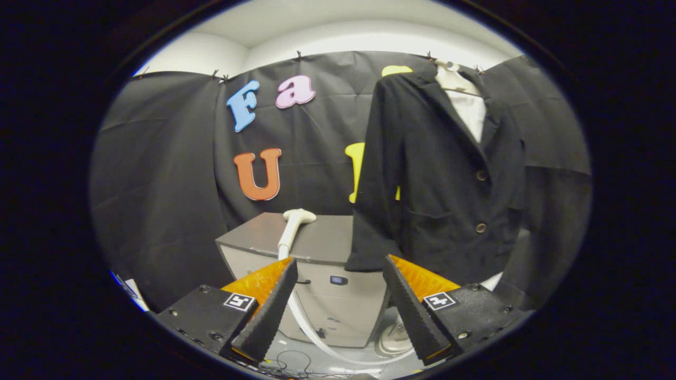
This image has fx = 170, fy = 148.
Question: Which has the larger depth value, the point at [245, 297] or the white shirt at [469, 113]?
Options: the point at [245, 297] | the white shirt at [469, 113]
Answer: the white shirt at [469, 113]

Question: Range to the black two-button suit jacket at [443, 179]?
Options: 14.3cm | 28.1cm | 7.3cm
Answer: 28.1cm

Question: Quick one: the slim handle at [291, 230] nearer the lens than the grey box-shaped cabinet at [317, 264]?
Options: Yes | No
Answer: No

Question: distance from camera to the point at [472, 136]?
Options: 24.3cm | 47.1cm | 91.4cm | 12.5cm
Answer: 24.3cm

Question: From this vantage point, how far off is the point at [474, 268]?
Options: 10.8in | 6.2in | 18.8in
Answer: 10.8in

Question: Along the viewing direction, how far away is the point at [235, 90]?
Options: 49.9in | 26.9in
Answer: 26.9in

